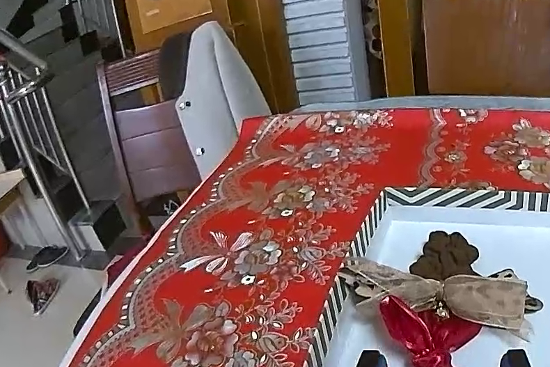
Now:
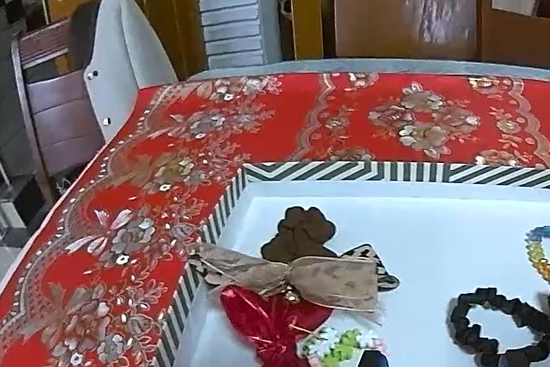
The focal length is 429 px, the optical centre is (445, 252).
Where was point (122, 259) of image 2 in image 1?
[247, 279]
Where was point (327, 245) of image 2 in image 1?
[473, 267]
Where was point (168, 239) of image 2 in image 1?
[297, 262]
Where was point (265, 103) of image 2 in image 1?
[379, 136]
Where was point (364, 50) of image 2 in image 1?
[457, 87]
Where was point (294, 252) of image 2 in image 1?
[442, 272]
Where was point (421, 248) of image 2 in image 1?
out of view
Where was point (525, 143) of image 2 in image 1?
out of view
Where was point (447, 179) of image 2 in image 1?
out of view
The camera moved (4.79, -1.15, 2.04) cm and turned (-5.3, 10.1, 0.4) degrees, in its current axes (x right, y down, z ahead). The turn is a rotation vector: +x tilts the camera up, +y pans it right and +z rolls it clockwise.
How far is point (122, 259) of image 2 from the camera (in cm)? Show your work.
In image 1: (247, 279)
Lens distortion: too large to triangulate
Depth ≈ 29.8 cm
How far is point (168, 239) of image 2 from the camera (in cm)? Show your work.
In image 1: (297, 262)
Lens distortion: too large to triangulate
Depth ≈ 31.9 cm
